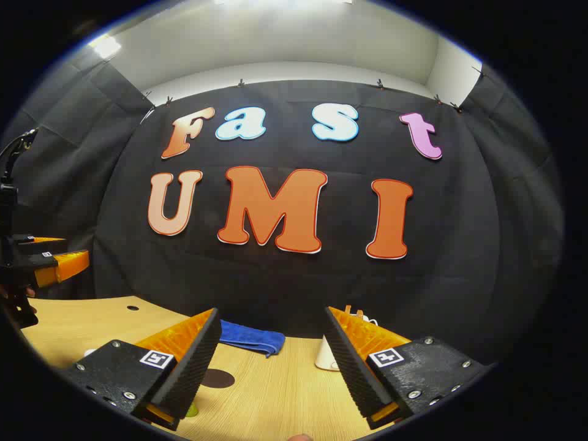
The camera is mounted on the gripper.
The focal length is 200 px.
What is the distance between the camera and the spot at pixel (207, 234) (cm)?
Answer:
around 63.1 cm
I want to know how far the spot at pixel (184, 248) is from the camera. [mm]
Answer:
around 632 mm
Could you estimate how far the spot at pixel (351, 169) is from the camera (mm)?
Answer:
around 619 mm
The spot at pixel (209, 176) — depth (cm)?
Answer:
around 67.4 cm
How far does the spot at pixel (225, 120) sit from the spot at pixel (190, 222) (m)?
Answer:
around 0.538 m
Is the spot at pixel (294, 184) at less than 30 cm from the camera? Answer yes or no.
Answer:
no
